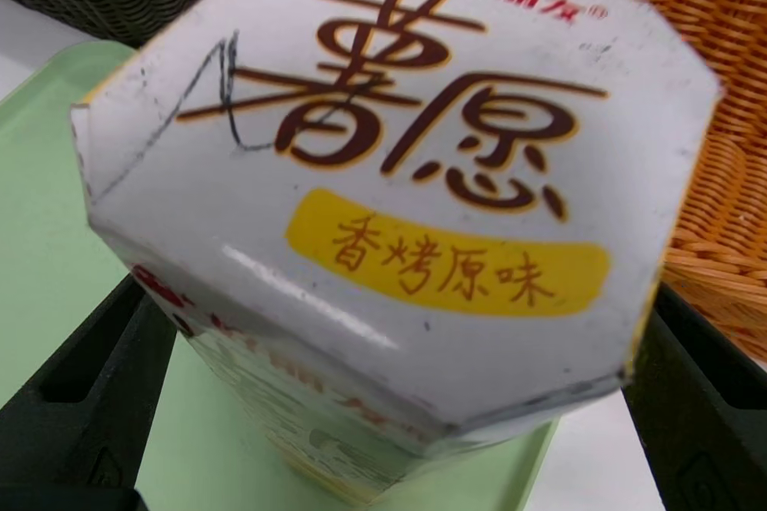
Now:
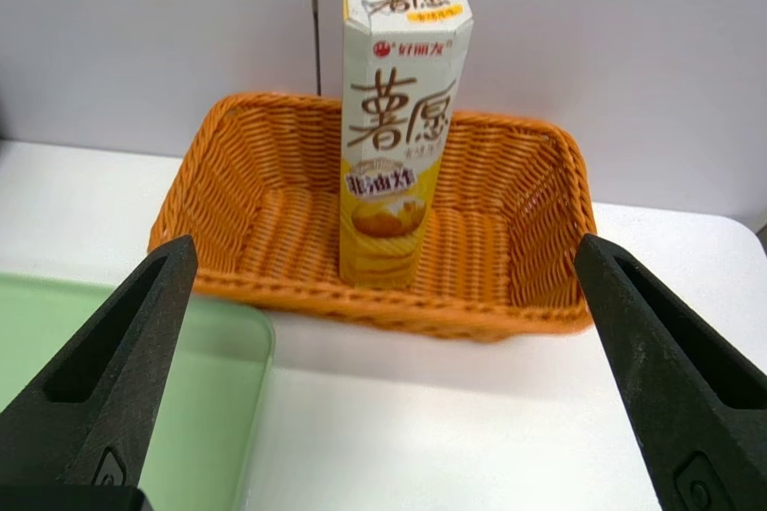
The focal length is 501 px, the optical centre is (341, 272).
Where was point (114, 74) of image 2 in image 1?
out of view
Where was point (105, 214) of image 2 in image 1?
hidden
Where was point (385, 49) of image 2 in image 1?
out of view
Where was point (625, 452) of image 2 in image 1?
out of view
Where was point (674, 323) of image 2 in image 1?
on the gripper
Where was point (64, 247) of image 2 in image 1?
hidden
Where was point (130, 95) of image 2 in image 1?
out of view
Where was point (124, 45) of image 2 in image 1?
out of view
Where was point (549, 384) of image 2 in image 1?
out of view
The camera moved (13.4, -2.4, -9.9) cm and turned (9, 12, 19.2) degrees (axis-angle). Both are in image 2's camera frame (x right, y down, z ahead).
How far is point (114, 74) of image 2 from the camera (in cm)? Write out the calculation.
Same point in image 1: out of view, so can't triangulate
Depth by eye ≈ 43.8 cm
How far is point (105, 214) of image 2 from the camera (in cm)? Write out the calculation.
Same point in image 1: hidden, so can't triangulate
Depth by eye ≈ 47.0 cm
